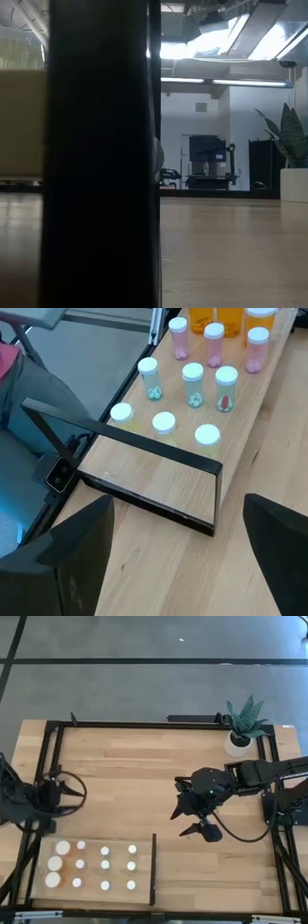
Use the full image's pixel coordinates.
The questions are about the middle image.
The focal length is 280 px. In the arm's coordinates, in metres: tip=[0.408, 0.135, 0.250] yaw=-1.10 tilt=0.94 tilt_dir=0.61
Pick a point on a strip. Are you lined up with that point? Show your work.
Strip: at (142, 444)
Where the gripper would land if lowered vertically: (209, 593)
Offset right in the image ≈ -0.038 m
Offset up in the image ≈ 0.087 m
Image right, in the arm's axes = (cos(yaw), sin(yaw)) = (cos(-1.10), sin(-1.10)) = (0.454, -0.891)
Image up, in the arm's axes = (-sin(yaw), cos(yaw)) = (0.891, 0.454)
Move = offset right × image right + offset up × image up = -0.038 × (0.454, -0.891) + 0.087 × (0.891, 0.454) = (0.060, 0.073) m
Target = tip + move = (0.408, 0.135) + (0.060, 0.073) = (0.468, 0.208) m
Length of the move = √(0.060² + 0.073²) = 0.094 m
Lined up (within 0.02 m)? 0.094 ≥ 0.02, so no
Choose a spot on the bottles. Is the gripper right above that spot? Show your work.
Bottles: at (191, 384)
Where the gripper would land if lowered vertically: (209, 593)
Offset right in the image ≈ 0.004 m
Offset up in the image ≈ 0.233 m
Image right, in the arm's axes = (cos(yaw), sin(yaw)) = (cos(-1.10), sin(-1.10)) = (0.454, -0.891)
Image up, in the arm's axes = (-sin(yaw), cos(yaw)) = (0.891, 0.454)
Move = offset right × image right + offset up × image up = 0.004 × (0.454, -0.891) + 0.233 × (0.891, 0.454) = (0.209, 0.102) m
Target = tip + move = (0.408, 0.135) + (0.209, 0.102) = (0.617, 0.237) m
Length of the move = √(0.209² + 0.102²) = 0.233 m
Lined up (within 0.02 m)? 0.233 ≥ 0.02, so no
